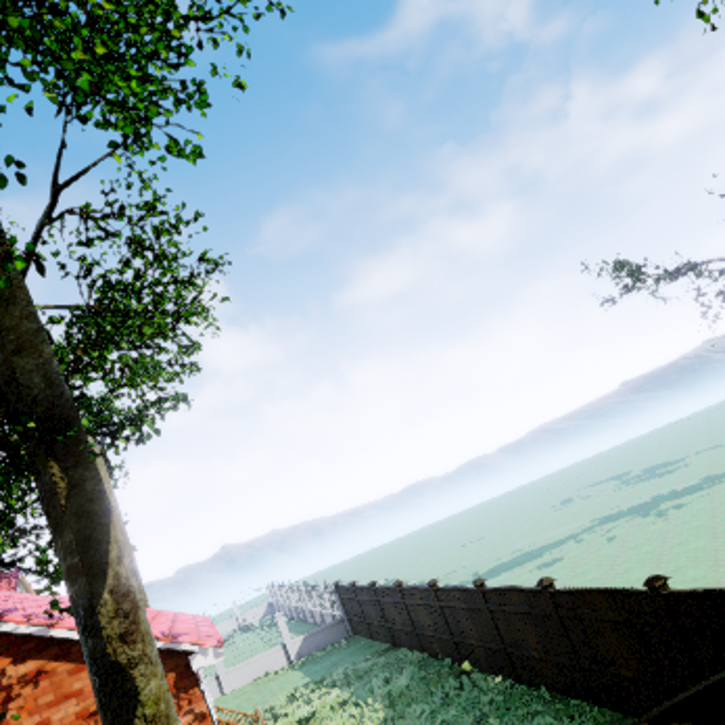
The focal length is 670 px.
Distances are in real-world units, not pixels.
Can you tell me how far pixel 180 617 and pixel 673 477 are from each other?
3479 cm

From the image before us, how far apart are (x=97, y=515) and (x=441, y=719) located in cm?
1043

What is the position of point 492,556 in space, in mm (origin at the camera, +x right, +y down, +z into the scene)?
(7851, 11833, 38871)

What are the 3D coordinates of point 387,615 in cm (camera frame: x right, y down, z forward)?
(99, 950, 2406)

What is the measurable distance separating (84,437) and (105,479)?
28587mm

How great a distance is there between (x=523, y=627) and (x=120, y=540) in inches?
375

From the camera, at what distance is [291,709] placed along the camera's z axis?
69.3ft

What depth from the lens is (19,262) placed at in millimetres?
5007

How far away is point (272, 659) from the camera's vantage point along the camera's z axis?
96.6 ft

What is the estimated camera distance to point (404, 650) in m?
22.8

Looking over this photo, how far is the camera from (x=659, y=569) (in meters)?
20.3

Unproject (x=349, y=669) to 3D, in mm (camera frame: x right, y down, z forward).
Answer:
(-385, 11063, 23036)

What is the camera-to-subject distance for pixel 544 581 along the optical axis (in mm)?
12640

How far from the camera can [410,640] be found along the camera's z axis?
73.1 ft

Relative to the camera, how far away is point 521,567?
101ft

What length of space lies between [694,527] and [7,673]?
74.1ft

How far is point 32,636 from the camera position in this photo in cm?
1209

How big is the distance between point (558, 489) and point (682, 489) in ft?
114
